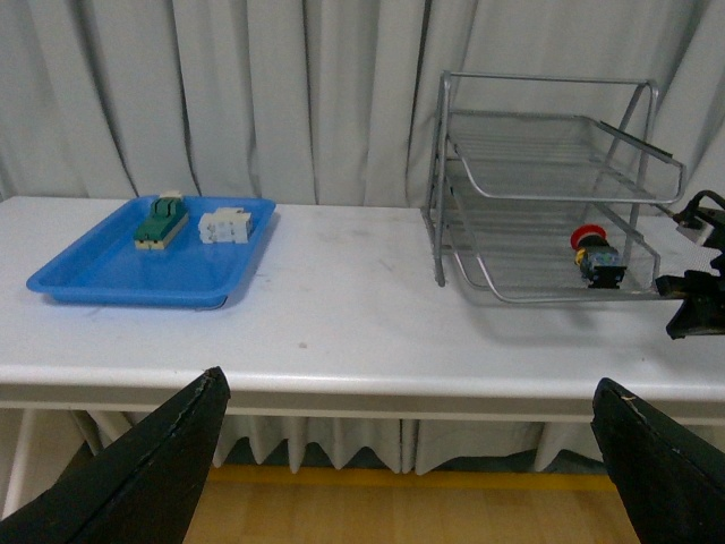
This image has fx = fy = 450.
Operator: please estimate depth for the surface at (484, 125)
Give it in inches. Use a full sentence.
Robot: The surface at (484, 125) appears at a camera distance of 27.4 inches.
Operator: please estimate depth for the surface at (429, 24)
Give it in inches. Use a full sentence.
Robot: The surface at (429, 24) appears at a camera distance of 26.4 inches.
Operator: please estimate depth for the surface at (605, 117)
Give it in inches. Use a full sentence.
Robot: The surface at (605, 117) appears at a camera distance of 27.9 inches.
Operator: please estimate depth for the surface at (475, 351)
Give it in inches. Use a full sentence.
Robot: The surface at (475, 351) appears at a camera distance of 19.9 inches.
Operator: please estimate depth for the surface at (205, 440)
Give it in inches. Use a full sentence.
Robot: The surface at (205, 440) appears at a camera distance of 3.5 inches.
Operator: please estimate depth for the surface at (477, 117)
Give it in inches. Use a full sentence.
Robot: The surface at (477, 117) appears at a camera distance of 27.3 inches.
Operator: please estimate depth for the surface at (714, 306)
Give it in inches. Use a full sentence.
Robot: The image puts the surface at (714, 306) at a depth of 15.8 inches.
